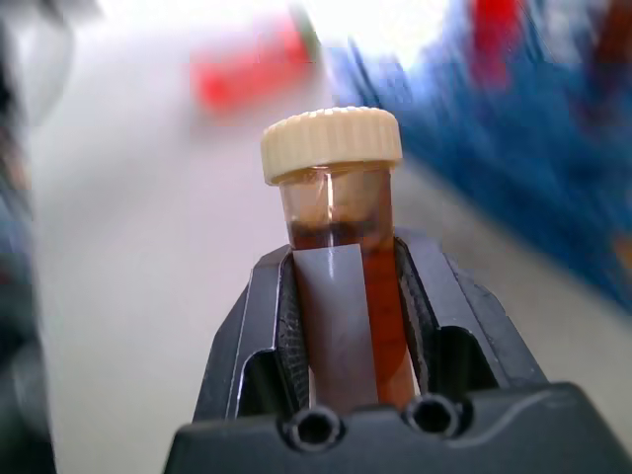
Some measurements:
<question>Need to know the nearer one: the point at 236,394 or the cream cap at 333,140.</question>
<answer>The point at 236,394.</answer>
<question>the point at 300,215 further from lens than the point at 266,389
Write 1 for yes and 0 for no.</question>
<answer>1</answer>
<question>Find the distance between the cream cap at 333,140 and the point at 313,270. [cm]</question>
<answer>2.7 centimeters.</answer>
<question>Depth reading at the point at 313,270? [cm]</question>
<answer>8.4 centimeters.</answer>
<question>Need depth of the point at 378,316 from the camera. [cm]</question>
<answer>8.2 centimeters.</answer>
<question>How far back from the lens is the point at 482,307? [cm]</question>
<answer>6.5 centimeters.</answer>
